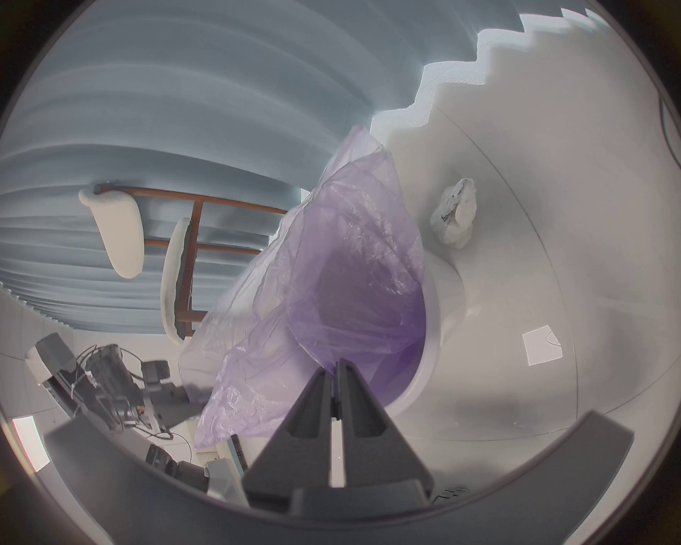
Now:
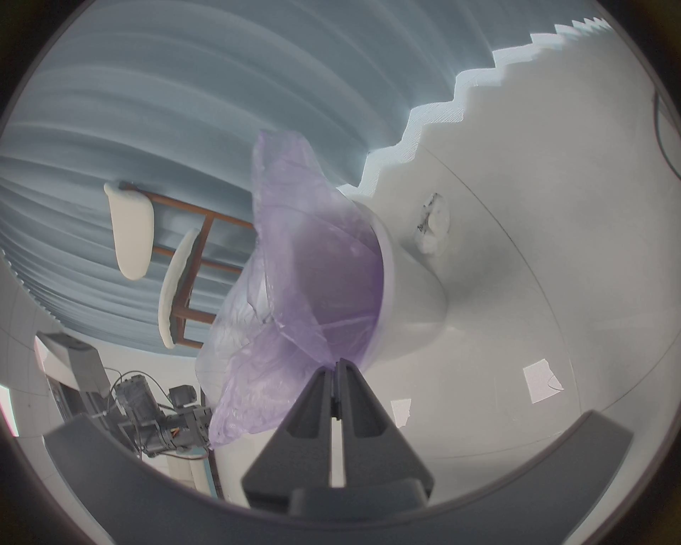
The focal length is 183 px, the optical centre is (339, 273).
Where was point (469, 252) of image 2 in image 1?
[493, 246]
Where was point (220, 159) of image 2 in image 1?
[200, 137]
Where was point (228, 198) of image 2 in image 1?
[216, 178]
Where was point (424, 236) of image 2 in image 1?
[447, 226]
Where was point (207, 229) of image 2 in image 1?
[198, 214]
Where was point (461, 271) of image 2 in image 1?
[484, 267]
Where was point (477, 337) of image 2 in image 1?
[493, 337]
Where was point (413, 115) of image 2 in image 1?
[427, 73]
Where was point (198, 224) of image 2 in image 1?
[187, 210]
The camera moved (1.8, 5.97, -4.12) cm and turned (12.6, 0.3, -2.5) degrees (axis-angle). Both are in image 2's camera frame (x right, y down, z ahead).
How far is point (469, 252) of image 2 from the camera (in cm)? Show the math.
Same point in image 1: (493, 246)
Lens distortion: too large to triangulate
Depth ≈ 29.4 cm
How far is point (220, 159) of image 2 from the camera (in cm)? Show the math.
Same point in image 1: (200, 137)
Lens distortion: too large to triangulate
Depth ≈ 41.1 cm
